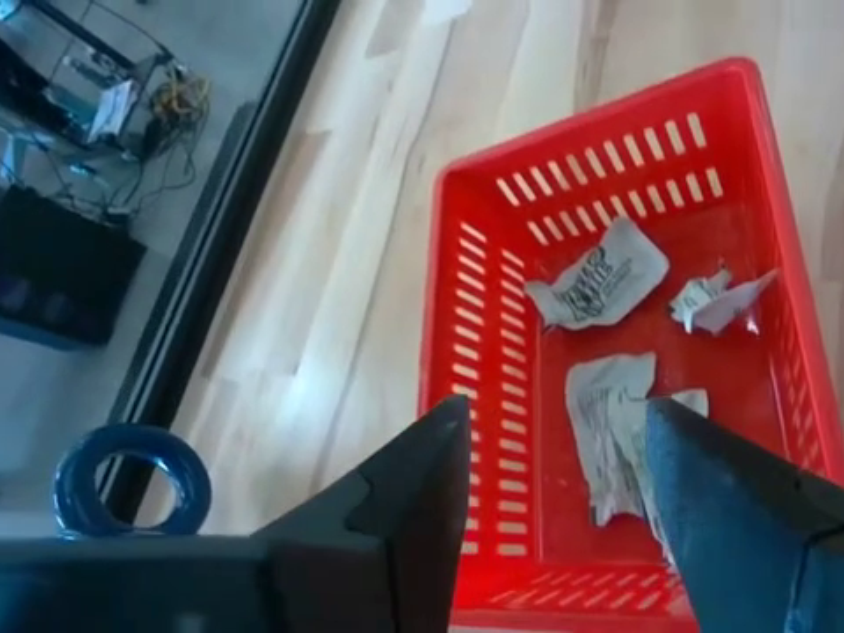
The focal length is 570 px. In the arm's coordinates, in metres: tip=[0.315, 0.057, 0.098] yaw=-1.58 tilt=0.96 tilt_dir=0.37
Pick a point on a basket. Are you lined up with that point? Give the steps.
Basket: pixel (665, 159)
Where the gripper would land if it went straight down: (675, 510)
Offset right in the image ≈ 0.022 m
Offset up in the image ≈ 0.106 m
Image right, in the arm's axes = (cos(yaw), sin(yaw)) = (cos(-1.58), sin(-1.58)) = (-0.009, -1.000)
Image up, in the arm's axes = (-sin(yaw), cos(yaw)) = (1.000, -0.009)
Move = offset right × image right + offset up × image up = 0.022 × (-0.009, -1.000) + 0.106 × (1.000, -0.009) = (0.106, -0.023) m
New position = tip + move = (0.315, 0.057) + (0.106, -0.023) = (0.421, 0.034) m
Distance to move = √(0.106² + (-0.023)²) = 0.108 m
Lined up (within 0.02 m)? 0.108 ≥ 0.02, so no
